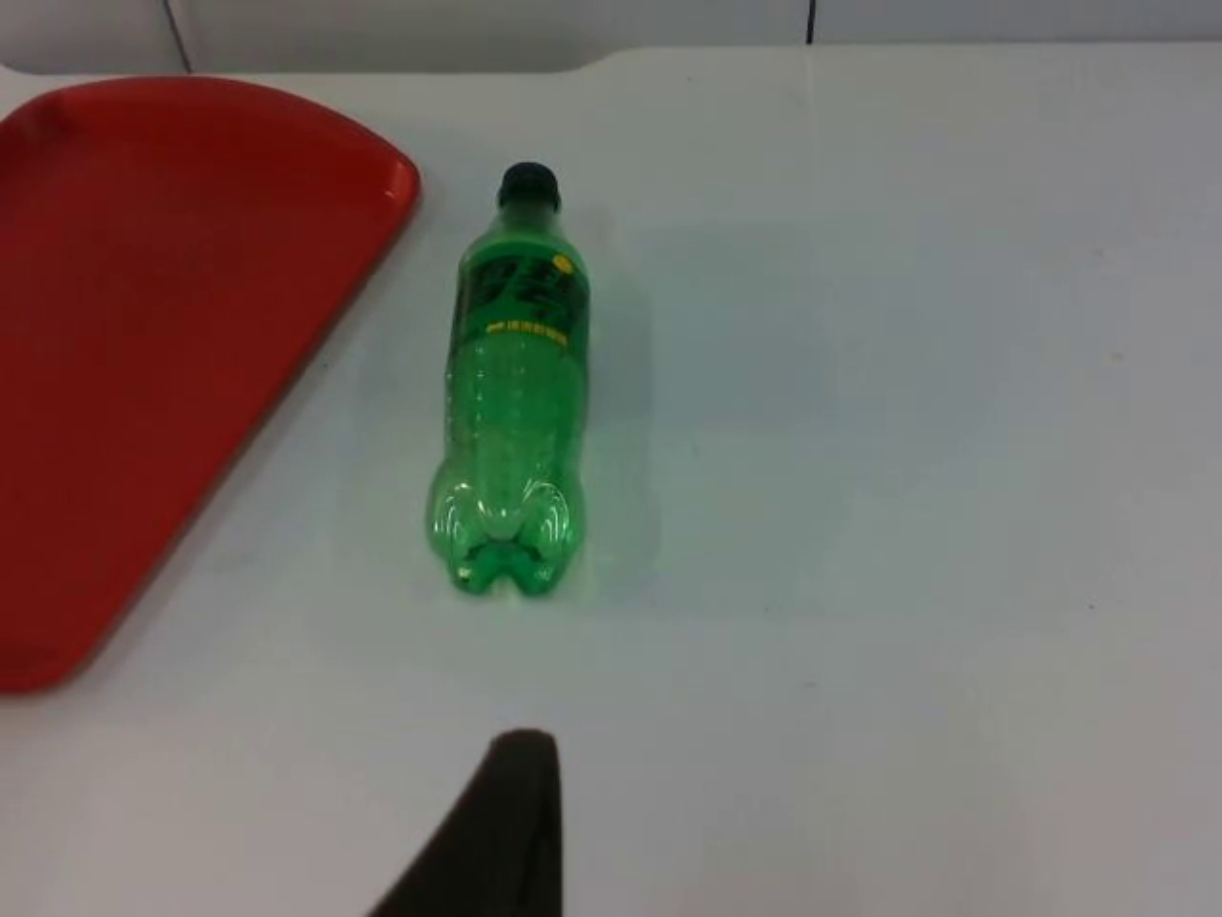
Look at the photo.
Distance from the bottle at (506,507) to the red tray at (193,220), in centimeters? about 30.3 cm
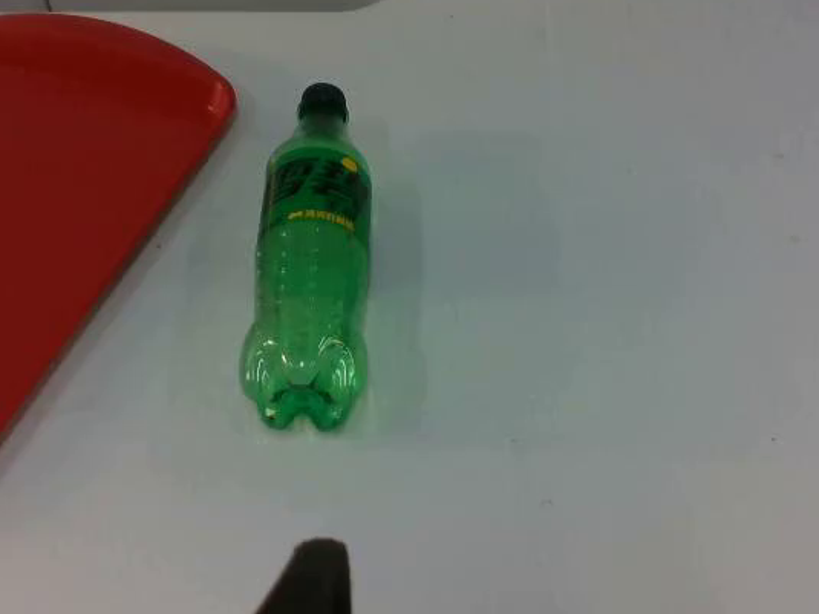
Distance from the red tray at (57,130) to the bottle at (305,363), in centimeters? about 30.1 cm
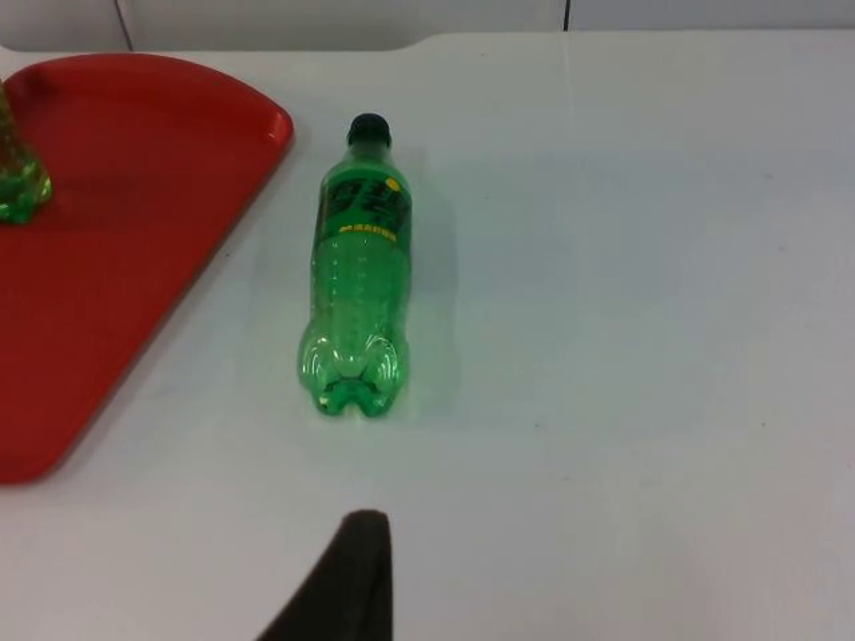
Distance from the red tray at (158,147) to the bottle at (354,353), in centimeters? about 29.8 cm
